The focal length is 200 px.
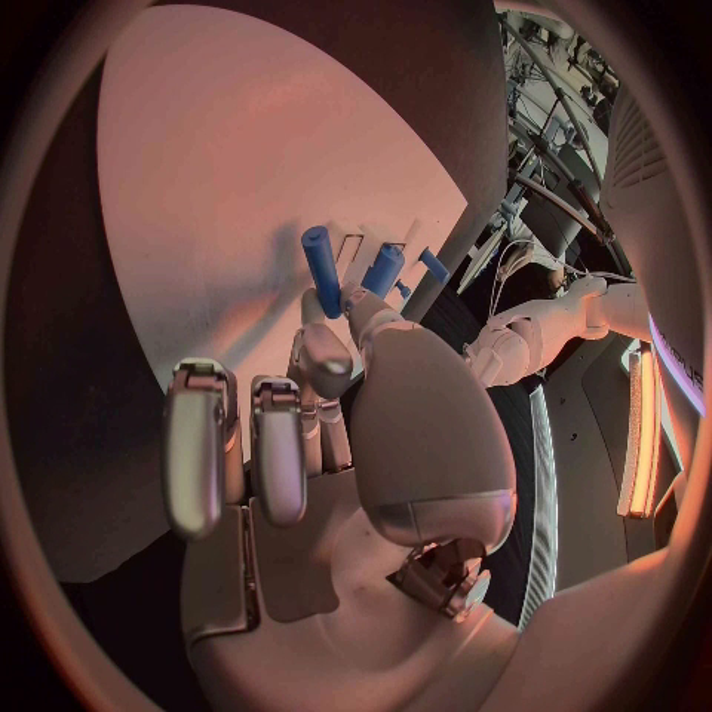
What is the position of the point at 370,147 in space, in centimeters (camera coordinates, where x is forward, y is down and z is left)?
(8.9, -9.4, -1.1)

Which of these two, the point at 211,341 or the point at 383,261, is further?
the point at 383,261

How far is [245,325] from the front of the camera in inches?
4.45

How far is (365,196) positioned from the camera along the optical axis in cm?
11.4

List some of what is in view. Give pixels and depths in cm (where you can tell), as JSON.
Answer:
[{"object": "board", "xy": [223, 180], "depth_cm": 5.5}, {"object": "blue peg", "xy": [319, 269]}]

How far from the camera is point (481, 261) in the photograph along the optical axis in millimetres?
1275

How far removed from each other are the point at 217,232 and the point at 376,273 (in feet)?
0.358

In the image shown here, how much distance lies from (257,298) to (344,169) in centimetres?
7.6

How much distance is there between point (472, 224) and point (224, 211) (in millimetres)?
485

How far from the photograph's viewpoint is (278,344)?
0.153m

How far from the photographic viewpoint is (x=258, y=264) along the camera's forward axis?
3.69 inches

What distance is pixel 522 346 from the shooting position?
26.8 cm

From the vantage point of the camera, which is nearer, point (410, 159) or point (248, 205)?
point (248, 205)

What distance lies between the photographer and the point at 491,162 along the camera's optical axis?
0.696 feet

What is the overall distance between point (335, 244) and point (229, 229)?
2.50 inches

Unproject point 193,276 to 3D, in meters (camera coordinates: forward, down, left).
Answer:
(0.069, -0.028, 0.069)

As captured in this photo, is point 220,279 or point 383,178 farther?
point 383,178

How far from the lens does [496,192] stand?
0.338m
